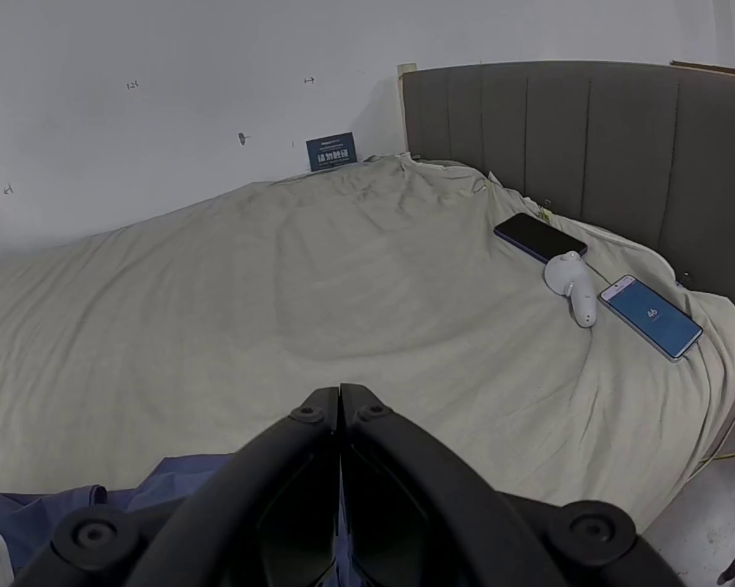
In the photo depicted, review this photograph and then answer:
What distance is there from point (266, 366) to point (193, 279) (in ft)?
0.98

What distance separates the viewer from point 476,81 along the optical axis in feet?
2.26

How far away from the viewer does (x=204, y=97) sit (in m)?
0.95

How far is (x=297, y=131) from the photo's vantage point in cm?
112.4

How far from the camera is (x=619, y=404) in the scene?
11.62 inches

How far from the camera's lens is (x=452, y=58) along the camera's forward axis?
3.780 ft

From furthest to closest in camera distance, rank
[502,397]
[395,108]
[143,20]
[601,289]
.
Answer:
[395,108] > [143,20] > [601,289] > [502,397]

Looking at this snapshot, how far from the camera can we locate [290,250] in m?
0.66

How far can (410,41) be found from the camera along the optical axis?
1.07 metres

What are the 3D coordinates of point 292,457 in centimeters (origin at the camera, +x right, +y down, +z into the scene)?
(-1.6, 3.7, 7.3)

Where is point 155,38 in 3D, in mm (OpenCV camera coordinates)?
(-694, -809, 788)

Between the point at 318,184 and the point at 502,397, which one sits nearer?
the point at 502,397

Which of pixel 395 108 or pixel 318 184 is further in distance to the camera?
pixel 395 108

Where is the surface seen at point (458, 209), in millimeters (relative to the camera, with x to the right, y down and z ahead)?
(190, -169, 694)

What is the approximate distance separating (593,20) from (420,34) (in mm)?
1145

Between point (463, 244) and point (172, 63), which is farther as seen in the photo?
point (172, 63)

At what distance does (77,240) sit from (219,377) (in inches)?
44.60

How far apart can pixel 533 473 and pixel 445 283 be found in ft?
0.98

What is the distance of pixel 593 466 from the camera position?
256mm

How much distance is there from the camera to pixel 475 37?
113.2cm

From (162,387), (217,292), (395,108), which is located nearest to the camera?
(162,387)

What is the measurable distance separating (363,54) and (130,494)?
133.7cm

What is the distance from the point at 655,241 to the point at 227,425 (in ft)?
2.02
